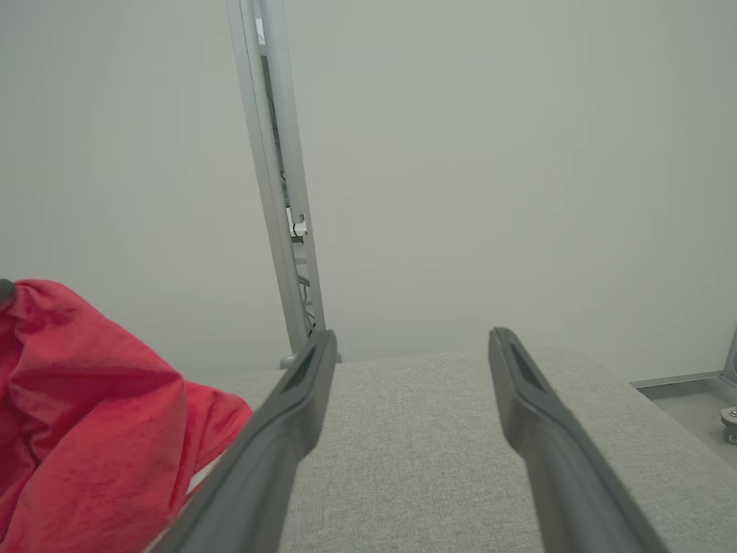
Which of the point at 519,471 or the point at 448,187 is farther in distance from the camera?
the point at 448,187

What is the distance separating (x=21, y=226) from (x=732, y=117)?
4.037ft

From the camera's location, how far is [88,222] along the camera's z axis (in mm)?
645

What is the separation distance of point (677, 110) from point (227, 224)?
812mm

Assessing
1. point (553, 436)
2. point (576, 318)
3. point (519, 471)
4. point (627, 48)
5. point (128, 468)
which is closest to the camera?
point (553, 436)

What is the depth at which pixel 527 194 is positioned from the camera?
26.20 inches

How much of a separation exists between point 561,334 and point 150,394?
739mm

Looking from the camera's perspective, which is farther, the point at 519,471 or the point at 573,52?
the point at 573,52

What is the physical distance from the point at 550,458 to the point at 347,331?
0.669 metres

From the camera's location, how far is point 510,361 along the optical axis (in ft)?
0.287

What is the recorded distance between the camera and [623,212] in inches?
26.63

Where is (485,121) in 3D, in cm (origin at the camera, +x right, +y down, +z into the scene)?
(19.5, -25.9, 63.6)

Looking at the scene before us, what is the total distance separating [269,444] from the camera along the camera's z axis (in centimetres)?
7.3

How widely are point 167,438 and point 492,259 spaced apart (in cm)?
60.5

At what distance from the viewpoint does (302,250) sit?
0.690 metres

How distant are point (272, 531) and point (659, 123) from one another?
0.846 metres

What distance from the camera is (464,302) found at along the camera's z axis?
71.6cm

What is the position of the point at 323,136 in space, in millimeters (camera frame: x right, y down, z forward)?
(-72, -225, 639)

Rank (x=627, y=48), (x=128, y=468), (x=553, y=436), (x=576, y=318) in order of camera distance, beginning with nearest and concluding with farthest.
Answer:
(x=553, y=436)
(x=128, y=468)
(x=627, y=48)
(x=576, y=318)

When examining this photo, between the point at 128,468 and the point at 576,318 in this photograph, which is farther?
the point at 576,318

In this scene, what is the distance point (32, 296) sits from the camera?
20.8 cm

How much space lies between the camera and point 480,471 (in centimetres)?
26.1

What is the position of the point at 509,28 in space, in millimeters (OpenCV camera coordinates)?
(222, -391, 600)
